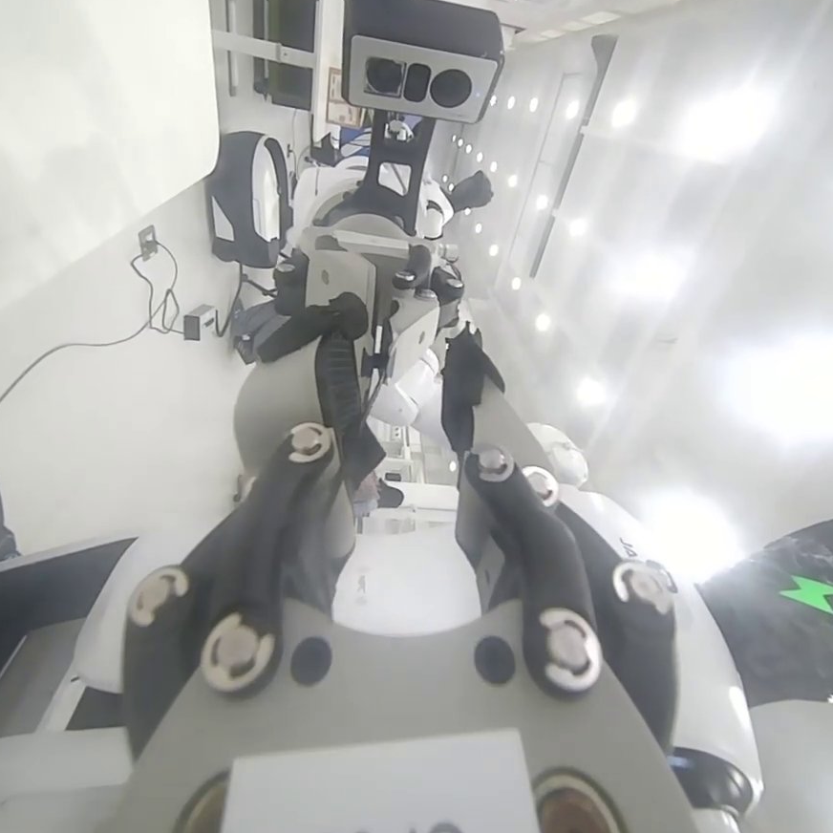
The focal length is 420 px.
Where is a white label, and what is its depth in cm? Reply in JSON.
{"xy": [373, 796], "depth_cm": 4.5}
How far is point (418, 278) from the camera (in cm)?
18.8
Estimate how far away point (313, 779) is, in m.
0.046
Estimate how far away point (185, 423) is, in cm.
226.6
